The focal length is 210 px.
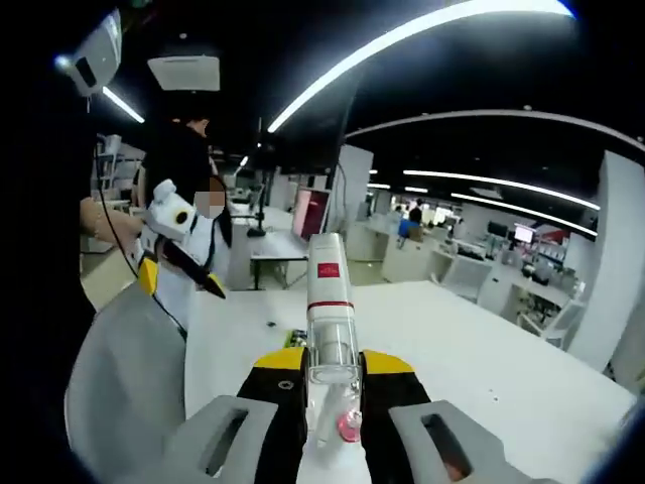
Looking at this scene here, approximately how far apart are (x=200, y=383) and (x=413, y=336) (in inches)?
23.14

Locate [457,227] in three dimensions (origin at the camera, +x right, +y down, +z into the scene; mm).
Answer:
(3241, -656, 4985)

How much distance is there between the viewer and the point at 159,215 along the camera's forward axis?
23.2 cm

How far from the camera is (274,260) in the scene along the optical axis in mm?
736

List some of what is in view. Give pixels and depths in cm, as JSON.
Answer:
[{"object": "small bottle", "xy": [331, 303], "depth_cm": 12.3}]

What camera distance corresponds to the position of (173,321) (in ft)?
1.256

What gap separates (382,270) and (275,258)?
2.883 meters

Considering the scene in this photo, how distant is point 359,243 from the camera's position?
4.234 m

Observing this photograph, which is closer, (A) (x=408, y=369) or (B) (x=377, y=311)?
(A) (x=408, y=369)

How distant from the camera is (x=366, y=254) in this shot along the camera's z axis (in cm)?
423.2

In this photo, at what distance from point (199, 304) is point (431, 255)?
2655mm

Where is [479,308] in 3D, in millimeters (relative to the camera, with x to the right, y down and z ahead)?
(728, 283, 872)

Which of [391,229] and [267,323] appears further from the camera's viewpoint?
[391,229]

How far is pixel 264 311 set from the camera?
23.76 inches

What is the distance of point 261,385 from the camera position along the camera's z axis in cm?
6.7

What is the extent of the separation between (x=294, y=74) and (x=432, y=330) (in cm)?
309.7

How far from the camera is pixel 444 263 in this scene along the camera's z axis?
256.4cm

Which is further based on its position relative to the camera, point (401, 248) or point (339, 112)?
point (401, 248)
